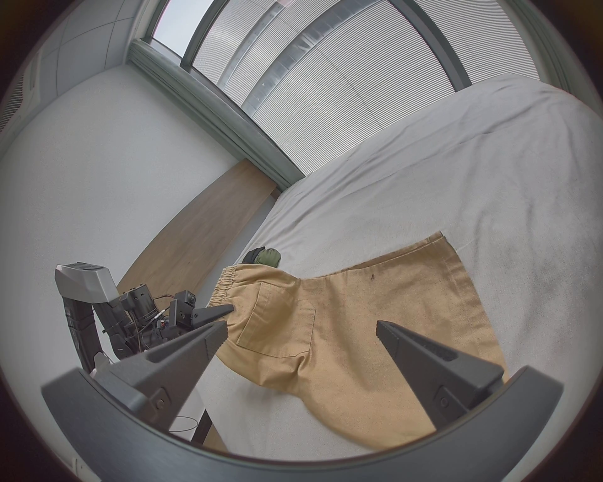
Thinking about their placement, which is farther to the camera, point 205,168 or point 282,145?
point 282,145

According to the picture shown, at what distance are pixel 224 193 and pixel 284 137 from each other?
2.203 feet

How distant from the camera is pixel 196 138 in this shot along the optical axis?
43.53 inches

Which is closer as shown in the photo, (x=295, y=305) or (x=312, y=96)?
(x=295, y=305)

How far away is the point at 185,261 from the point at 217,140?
1.108m

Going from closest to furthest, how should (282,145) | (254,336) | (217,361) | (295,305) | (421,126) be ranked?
(254,336)
(295,305)
(217,361)
(421,126)
(282,145)

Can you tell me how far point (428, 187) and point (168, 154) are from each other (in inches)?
59.84

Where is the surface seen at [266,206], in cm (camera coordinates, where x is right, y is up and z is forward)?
(-29.3, 29.1, 134.3)

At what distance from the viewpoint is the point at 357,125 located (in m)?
0.958

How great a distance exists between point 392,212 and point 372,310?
219 mm

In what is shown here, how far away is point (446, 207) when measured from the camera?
0.758 ft

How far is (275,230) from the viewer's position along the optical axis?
81.2 centimetres

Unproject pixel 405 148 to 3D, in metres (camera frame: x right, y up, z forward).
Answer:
(0.373, 0.326, 0.466)

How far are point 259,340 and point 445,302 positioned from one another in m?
0.274

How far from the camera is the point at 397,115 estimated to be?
81.1 centimetres

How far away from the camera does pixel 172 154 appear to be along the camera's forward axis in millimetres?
943

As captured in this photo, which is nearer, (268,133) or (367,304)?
(367,304)

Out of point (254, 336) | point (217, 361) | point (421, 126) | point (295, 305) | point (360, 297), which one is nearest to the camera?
point (254, 336)

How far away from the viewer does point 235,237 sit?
1.081m

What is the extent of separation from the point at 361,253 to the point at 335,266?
0.067 metres

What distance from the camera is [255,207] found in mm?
1252

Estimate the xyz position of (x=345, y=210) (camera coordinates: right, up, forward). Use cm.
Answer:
(13.7, 9.5, 48.5)

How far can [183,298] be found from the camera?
0.826 feet
